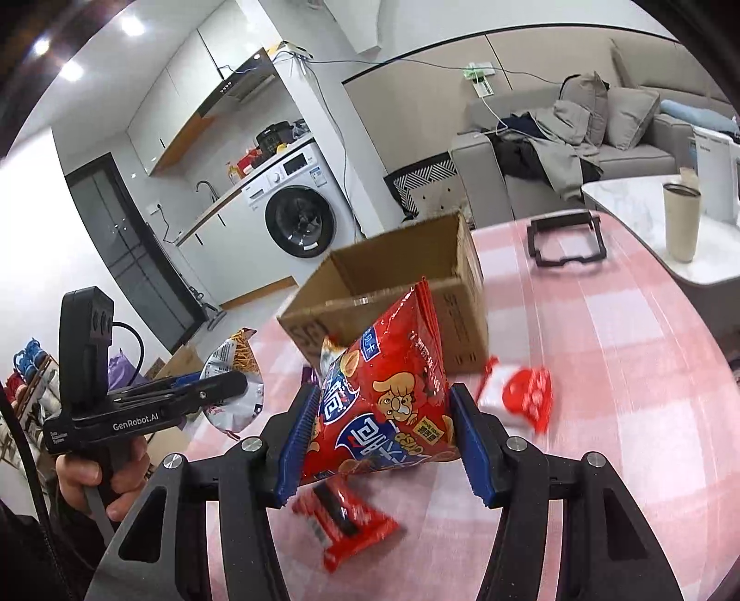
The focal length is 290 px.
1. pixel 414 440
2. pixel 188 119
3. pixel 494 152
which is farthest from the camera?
pixel 188 119

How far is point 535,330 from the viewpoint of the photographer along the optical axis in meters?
0.293

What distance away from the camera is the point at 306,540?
0.205 m

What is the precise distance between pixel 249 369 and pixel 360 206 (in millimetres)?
2009

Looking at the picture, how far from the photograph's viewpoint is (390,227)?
2.206 m

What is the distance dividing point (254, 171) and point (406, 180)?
4.072ft

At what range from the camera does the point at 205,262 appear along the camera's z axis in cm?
248.0

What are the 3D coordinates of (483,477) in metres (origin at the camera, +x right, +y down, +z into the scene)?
(0.027, 0.043, 0.065)

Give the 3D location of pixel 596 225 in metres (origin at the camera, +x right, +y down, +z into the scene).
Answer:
(0.339, -0.150, 0.337)

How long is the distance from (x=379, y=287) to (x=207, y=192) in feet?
10.054

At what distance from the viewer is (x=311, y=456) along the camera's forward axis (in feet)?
0.297

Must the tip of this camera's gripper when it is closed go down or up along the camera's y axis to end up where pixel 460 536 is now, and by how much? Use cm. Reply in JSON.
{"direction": "down", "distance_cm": 13.0}

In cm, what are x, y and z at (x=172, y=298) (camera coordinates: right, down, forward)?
(-220.2, -22.4, 237.2)

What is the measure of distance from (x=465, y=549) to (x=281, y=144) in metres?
2.226

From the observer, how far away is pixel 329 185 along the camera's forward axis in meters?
1.709

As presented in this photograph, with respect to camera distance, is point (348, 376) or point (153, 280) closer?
point (348, 376)

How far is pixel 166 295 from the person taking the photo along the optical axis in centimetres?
230.9

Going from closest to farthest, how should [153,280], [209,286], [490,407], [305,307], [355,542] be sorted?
1. [355,542]
2. [490,407]
3. [305,307]
4. [153,280]
5. [209,286]

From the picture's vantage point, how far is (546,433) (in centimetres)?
20.0

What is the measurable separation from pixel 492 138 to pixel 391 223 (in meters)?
1.138

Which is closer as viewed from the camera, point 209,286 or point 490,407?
point 490,407

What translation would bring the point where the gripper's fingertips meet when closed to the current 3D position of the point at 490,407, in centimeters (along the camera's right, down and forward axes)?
(9.2, 4.0, 9.8)

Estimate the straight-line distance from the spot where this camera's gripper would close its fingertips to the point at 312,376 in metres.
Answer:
0.179

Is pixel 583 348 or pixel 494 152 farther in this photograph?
pixel 494 152

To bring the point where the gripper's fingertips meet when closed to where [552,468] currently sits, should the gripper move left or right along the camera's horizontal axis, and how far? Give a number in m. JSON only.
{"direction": "right", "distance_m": 0.049}

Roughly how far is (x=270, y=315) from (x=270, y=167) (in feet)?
3.815

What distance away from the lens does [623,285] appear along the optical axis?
0.268 meters
